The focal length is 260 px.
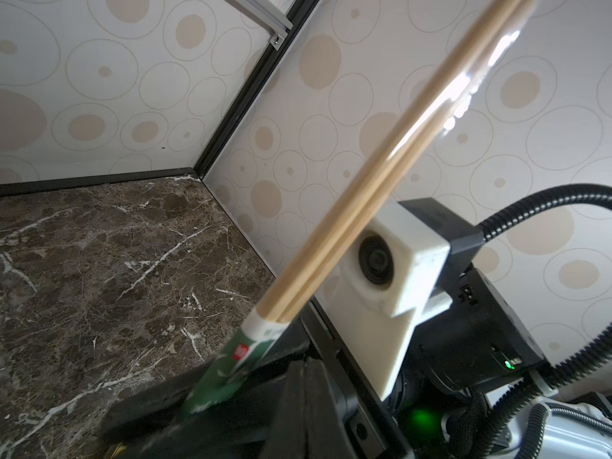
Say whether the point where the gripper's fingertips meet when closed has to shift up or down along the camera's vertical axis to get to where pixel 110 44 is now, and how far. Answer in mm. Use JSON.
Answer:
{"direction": "up", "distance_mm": 315}

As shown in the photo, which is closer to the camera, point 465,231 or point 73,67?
point 465,231

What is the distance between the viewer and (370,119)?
1.932 feet

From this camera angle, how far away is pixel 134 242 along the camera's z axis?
504mm

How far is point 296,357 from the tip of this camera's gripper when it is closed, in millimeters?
26

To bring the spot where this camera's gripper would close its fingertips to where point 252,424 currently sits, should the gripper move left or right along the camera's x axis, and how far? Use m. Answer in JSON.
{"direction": "left", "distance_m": 0.018}

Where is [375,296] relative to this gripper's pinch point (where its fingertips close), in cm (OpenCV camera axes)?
(2.6, -2.8, -0.1)

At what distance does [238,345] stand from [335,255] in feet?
0.130

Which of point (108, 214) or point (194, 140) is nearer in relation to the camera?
point (108, 214)

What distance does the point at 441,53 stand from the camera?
508 millimetres

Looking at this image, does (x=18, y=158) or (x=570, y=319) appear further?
(x=570, y=319)

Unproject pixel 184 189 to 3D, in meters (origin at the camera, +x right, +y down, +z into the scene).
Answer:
(-0.322, -0.100, 0.681)

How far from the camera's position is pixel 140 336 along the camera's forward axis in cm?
42.1

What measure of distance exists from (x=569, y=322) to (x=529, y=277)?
115mm

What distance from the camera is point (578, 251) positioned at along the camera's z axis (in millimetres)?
502

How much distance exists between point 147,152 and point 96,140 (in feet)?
0.385

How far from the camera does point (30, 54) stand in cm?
33.5

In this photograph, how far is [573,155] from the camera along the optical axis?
469 millimetres

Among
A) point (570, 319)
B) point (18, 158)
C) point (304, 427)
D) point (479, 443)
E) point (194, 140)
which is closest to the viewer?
point (304, 427)

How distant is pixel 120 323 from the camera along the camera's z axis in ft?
1.353

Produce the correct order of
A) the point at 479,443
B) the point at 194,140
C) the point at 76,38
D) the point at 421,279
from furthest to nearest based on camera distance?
the point at 194,140
the point at 76,38
the point at 479,443
the point at 421,279

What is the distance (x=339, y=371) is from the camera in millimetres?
118

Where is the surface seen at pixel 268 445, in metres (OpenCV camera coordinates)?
(-0.009, 0.048, 0.061)

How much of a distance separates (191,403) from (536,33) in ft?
2.239

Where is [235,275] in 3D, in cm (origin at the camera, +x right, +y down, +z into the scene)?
(-17.3, 10.6, 63.1)

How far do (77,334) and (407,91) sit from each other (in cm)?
70.9

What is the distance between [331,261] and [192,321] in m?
0.499
